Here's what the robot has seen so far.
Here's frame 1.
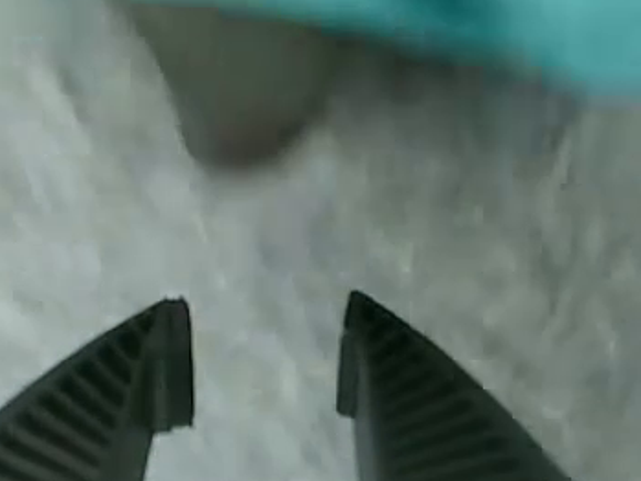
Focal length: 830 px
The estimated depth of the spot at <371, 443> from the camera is 10 centimeters.
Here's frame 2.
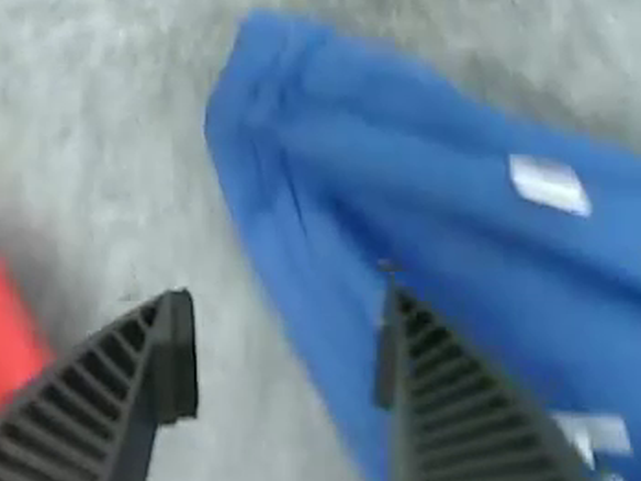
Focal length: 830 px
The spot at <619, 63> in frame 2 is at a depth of 20 centimeters.
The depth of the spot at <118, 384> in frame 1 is 11 centimeters.
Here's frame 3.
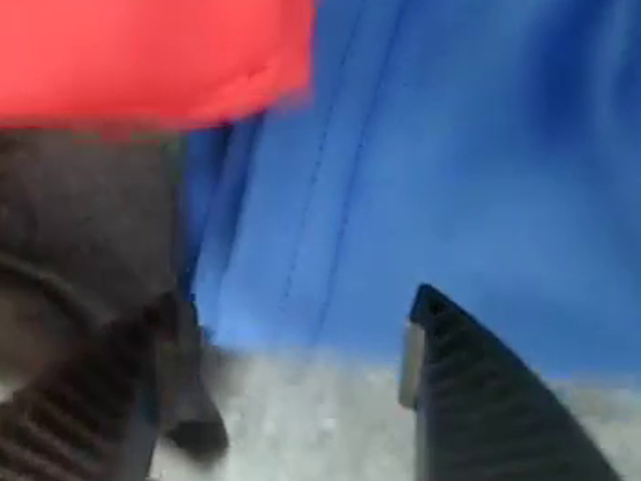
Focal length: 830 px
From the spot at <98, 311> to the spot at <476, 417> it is 8 centimeters.
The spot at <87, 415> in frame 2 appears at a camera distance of 10 centimeters.
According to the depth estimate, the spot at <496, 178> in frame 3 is 14 centimeters from the camera.
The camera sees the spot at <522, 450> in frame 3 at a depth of 10 centimeters.
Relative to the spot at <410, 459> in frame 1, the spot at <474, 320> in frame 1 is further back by 8 centimeters.
